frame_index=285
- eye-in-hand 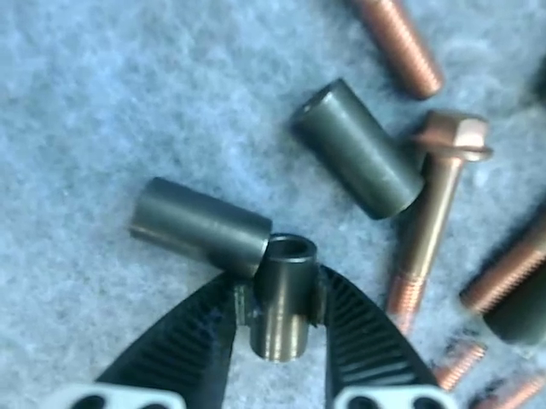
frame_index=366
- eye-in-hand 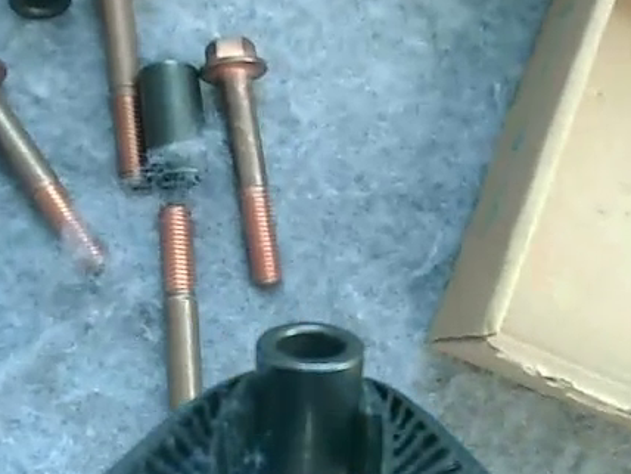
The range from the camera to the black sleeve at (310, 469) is 11.9 cm.
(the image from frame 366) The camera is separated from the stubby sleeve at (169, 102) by 19.7 cm.
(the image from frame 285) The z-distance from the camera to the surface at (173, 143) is 9.2 cm.
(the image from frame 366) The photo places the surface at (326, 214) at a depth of 21.1 cm.
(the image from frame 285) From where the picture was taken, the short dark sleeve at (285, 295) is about 10.3 cm away.
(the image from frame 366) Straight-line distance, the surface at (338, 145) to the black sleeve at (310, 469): 12.1 cm.
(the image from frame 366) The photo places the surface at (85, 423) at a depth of 19.1 cm.
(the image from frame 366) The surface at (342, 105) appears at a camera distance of 21.9 cm.
